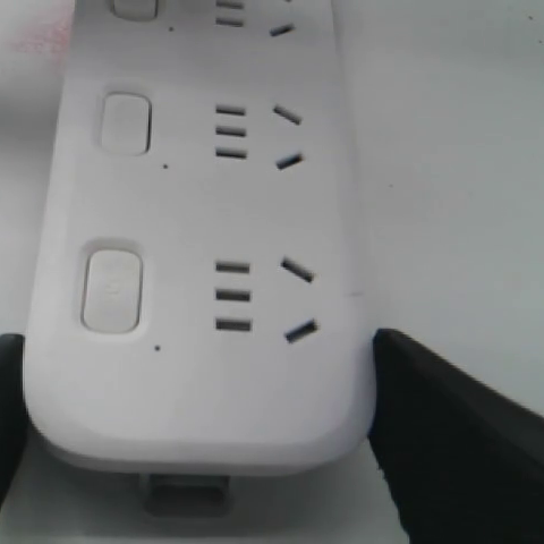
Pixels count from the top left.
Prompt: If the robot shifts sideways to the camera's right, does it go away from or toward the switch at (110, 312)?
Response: Away from.

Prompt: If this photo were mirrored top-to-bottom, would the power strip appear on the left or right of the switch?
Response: Right.

